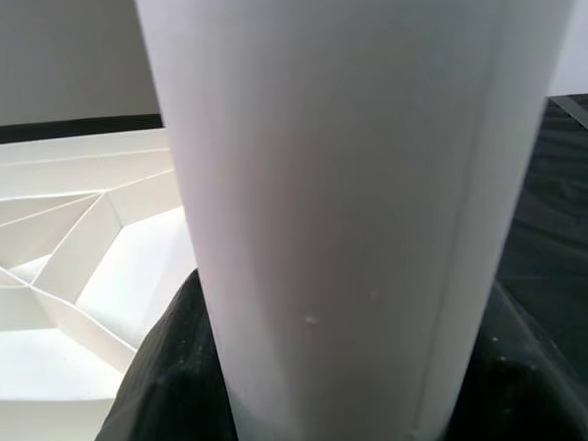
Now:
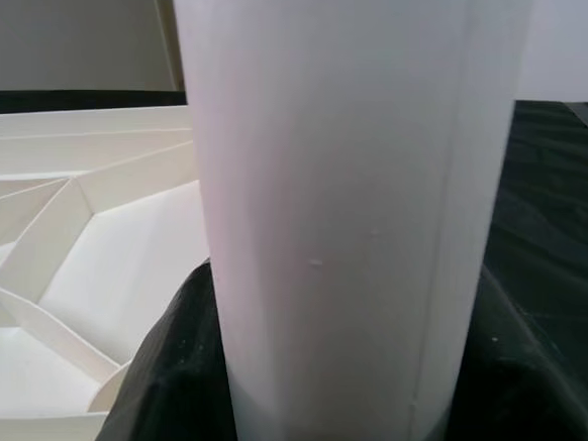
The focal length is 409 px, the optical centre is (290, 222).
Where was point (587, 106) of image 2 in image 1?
[570, 98]
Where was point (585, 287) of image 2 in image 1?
[571, 251]
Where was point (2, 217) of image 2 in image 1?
[40, 231]
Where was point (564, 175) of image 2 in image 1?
[549, 158]
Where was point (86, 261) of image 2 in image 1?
[117, 263]
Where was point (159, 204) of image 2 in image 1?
[177, 211]
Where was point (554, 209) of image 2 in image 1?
[540, 188]
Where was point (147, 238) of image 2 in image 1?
[169, 240]
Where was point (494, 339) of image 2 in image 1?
on the gripper
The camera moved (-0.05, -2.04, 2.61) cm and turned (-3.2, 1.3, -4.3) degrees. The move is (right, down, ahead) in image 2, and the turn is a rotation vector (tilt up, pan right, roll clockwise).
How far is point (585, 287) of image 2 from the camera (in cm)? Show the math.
Same point in image 1: (571, 251)
Lens distortion: small
Without the rotation = (571, 251) rotated by (3.2, -1.3, 4.3) degrees = (554, 248)
Disparity in y = 248 − 287 = -39 px
Pixels from centre = 248 − 222 = 26 px
Depth = (focal length × move down − pixels from centre × move ahead) ÷ disparity = (409 × (-2.04) − 26 × 2.61) ÷ (-39) = (-834.36 − 67.86) ÷ (-39) = -902.22 ÷ (-39) = 23.1 cm
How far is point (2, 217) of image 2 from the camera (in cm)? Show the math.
Same point in image 1: (40, 231)
Lens distortion: small
Without the rotation = (40, 231) rotated by (3.2, -1.3, 4.3) degrees = (28, 189)
Disparity in y = 189 − 217 = -28 px
Pixels from centre = 189 − 222 = -33 px
Depth = (focal length × move down − pixels from centre × move ahead) ÷ disparity = (409 × (-2.04) − (-33) × 2.61) ÷ (-28) = (-834.36 − (-86.13)) ÷ (-28) = -748.23 ÷ (-28) = 26.7 cm
